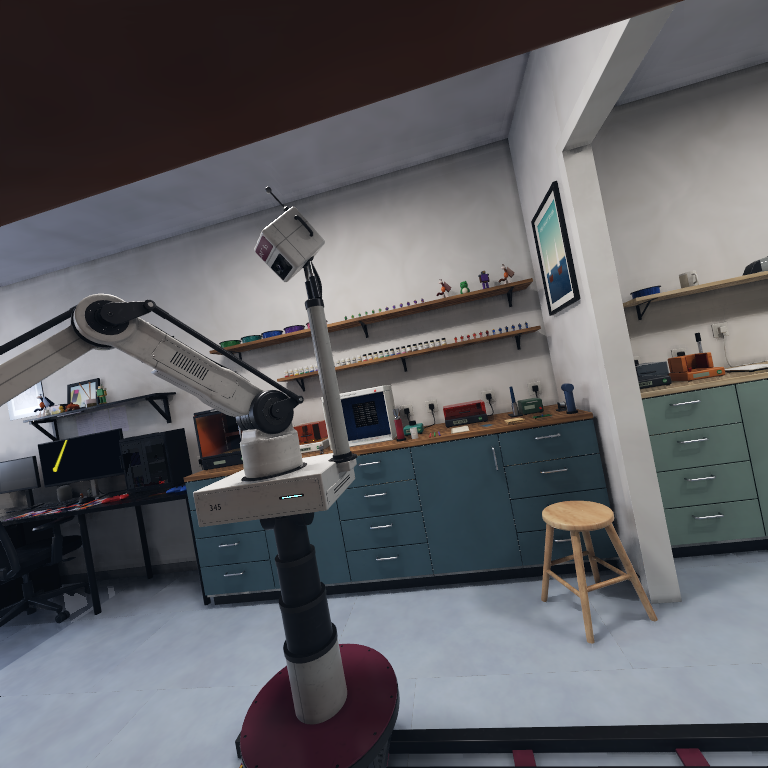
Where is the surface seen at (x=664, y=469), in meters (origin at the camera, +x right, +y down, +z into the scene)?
(1.439, 0.439, 1.831)

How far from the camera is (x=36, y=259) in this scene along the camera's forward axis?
2863mm

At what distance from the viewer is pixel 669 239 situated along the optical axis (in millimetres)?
2288

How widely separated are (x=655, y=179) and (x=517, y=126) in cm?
96.7

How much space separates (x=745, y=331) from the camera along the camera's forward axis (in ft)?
7.296

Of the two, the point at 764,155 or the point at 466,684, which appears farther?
the point at 764,155

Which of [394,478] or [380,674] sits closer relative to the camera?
[380,674]

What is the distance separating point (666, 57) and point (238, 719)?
3854 mm

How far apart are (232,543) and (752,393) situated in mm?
2932

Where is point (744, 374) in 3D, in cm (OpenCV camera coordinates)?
(182.5, -4.8, 180.7)

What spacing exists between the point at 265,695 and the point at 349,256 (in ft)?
8.083

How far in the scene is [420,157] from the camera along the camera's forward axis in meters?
2.480

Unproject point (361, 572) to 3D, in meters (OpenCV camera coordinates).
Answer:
(-0.129, 1.084, 2.052)

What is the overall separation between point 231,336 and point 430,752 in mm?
2661

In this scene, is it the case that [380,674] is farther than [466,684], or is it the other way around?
[466,684]

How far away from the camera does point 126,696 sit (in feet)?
5.340

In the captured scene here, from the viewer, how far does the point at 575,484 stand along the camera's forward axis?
184.9 cm

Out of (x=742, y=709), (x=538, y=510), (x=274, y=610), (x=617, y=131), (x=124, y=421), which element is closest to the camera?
(x=742, y=709)

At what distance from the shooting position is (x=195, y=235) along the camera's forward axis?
2864mm

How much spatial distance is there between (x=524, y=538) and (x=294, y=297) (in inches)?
87.48

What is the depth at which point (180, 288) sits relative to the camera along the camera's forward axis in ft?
9.497

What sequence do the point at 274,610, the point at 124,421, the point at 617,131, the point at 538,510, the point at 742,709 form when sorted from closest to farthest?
the point at 742,709 < the point at 538,510 < the point at 274,610 < the point at 617,131 < the point at 124,421

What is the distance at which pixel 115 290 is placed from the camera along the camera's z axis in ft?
9.841
